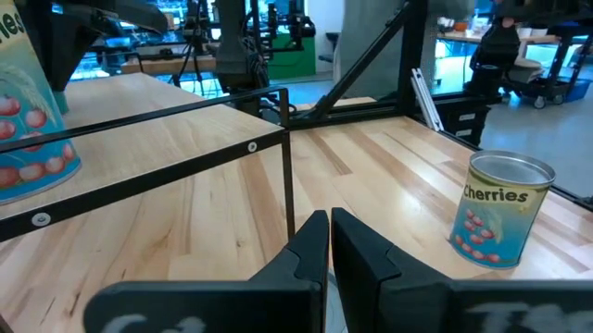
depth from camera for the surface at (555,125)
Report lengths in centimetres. approx. 270.2 centimetres
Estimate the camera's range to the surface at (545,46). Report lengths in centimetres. approx. 330.7 centimetres
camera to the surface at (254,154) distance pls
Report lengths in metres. approx. 0.546 metres
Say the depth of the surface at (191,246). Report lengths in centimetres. approx. 33.7 centimetres
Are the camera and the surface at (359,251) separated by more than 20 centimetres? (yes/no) no
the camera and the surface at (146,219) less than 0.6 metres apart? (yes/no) yes
